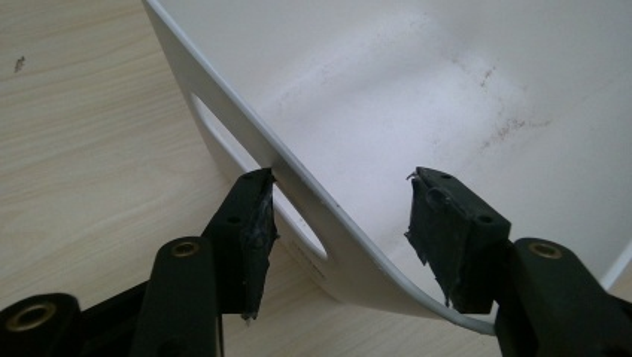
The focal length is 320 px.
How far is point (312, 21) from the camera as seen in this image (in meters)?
0.240

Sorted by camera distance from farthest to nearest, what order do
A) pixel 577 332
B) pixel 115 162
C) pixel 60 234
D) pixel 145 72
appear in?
pixel 145 72
pixel 115 162
pixel 60 234
pixel 577 332

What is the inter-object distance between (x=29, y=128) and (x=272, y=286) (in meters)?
0.209

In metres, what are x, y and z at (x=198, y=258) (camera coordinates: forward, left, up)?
(0.065, 0.024, -0.016)

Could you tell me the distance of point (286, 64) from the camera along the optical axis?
251 millimetres

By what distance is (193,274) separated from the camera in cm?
6.1

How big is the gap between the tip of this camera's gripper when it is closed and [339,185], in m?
0.120

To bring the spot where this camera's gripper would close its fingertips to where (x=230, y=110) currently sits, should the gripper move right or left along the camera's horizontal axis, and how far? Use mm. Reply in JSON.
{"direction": "left", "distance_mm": 38}

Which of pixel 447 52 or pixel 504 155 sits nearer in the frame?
pixel 504 155

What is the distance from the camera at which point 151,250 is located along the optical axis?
20.7cm

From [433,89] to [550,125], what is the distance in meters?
0.092

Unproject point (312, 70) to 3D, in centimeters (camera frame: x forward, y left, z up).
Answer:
(26.2, 0.3, 8.8)

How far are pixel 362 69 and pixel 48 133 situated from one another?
0.796 feet

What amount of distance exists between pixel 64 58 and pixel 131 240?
0.167 m

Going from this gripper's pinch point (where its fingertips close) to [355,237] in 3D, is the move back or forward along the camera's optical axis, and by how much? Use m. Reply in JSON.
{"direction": "back", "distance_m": 0.032}

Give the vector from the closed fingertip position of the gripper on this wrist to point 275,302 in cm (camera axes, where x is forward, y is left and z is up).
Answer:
(8.9, 3.5, -7.0)

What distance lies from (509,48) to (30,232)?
14.76 inches

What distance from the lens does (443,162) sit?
0.246 metres

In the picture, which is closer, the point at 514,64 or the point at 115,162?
the point at 115,162

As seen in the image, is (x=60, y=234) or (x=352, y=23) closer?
(x=60, y=234)

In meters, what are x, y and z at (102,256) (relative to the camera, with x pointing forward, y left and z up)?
(0.203, 0.135, -0.049)

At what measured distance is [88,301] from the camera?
19.2cm

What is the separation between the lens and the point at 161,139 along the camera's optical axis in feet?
0.780

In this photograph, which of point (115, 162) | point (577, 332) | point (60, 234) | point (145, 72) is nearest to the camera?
point (577, 332)

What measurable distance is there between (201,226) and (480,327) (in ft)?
0.597

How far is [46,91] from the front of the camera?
245mm

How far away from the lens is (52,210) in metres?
0.211
